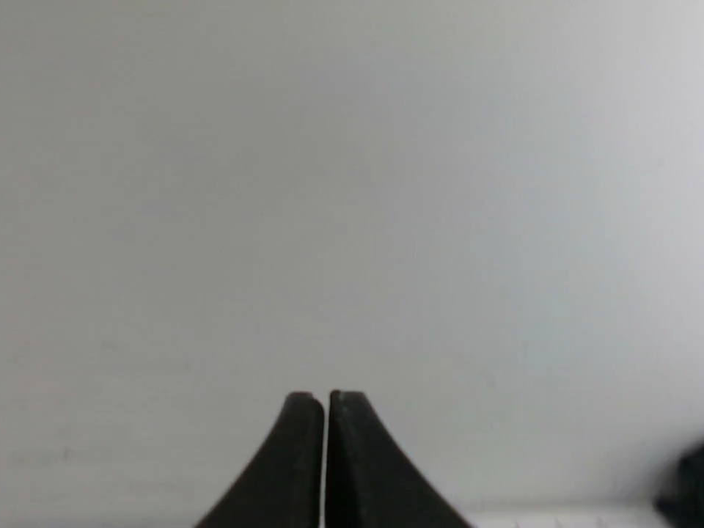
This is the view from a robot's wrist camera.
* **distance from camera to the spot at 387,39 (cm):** 48
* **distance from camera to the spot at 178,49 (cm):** 46
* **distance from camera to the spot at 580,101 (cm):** 52
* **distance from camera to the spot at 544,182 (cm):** 55
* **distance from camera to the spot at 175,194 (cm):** 51
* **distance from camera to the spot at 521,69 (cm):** 51
